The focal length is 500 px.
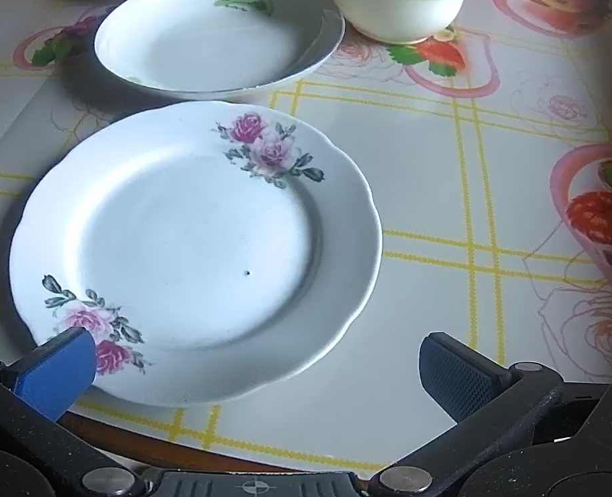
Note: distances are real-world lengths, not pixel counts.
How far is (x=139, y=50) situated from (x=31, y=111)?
0.296ft

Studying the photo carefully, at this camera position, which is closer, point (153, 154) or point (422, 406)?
point (422, 406)

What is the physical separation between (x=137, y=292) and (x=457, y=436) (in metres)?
0.177

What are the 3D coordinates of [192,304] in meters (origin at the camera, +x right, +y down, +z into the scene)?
(-0.049, 0.025, 0.216)

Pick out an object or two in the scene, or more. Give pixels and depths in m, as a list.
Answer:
- green motif (259, 5): 0.369 m

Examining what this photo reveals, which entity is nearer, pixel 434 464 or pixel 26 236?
pixel 434 464

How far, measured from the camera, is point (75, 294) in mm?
211

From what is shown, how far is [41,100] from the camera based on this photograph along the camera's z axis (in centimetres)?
31.1

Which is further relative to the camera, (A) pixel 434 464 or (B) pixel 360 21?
(B) pixel 360 21

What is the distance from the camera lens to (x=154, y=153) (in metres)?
0.264

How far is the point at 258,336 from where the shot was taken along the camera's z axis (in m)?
0.204

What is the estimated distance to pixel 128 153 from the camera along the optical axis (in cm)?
26.1

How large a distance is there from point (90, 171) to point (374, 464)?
202 millimetres

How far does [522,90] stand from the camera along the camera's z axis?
33.7cm

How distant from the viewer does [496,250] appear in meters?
0.251

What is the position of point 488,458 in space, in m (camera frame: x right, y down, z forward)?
(0.028, 0.032, 0.068)

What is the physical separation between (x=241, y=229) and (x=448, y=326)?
108 millimetres

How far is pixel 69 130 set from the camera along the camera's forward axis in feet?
0.953
